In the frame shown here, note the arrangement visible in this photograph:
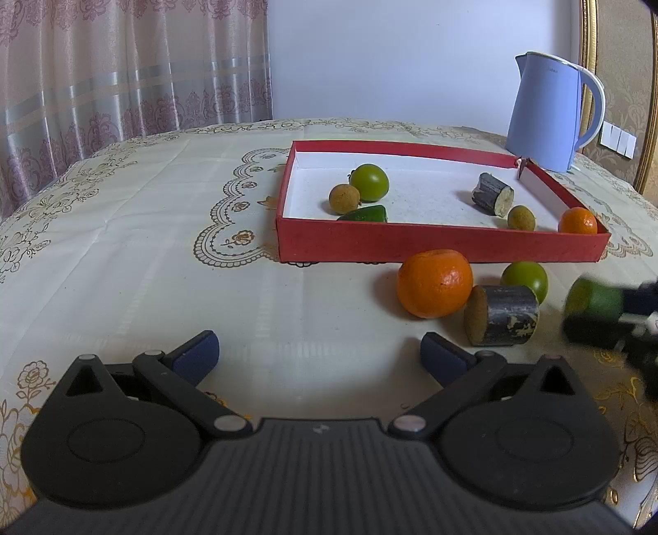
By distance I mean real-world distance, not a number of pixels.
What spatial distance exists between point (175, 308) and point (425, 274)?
148 mm

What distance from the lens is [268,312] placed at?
0.574 feet

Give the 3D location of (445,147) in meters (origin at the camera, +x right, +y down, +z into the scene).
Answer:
(0.154, -0.141, 0.343)

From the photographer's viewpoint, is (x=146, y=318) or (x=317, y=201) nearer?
(x=146, y=318)

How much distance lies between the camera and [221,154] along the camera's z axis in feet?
1.371

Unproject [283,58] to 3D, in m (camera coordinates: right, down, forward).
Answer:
(-0.162, -0.858, 1.088)

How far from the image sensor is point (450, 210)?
27.8cm

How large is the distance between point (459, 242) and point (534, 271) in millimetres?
58

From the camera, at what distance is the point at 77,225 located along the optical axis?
0.854 ft

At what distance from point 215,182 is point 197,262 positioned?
154 mm

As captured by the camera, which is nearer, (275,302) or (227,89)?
(275,302)

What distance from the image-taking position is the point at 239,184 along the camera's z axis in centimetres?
32.3

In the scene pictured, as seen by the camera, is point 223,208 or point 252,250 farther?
point 223,208

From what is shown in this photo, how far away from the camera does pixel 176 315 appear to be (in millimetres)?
170

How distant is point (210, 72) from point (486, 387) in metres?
1.220

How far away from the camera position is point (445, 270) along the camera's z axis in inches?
6.00

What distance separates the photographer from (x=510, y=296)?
0.460 ft

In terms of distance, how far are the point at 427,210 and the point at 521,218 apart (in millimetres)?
92

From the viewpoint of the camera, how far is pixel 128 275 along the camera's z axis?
0.647 ft

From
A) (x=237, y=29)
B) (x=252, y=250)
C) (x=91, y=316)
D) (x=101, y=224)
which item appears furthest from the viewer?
(x=237, y=29)

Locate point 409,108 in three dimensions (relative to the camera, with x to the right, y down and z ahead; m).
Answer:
(0.342, -0.592, 1.056)

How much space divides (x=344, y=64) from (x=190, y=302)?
3.880 ft

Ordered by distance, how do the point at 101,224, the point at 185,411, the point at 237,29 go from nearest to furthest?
the point at 185,411 → the point at 101,224 → the point at 237,29
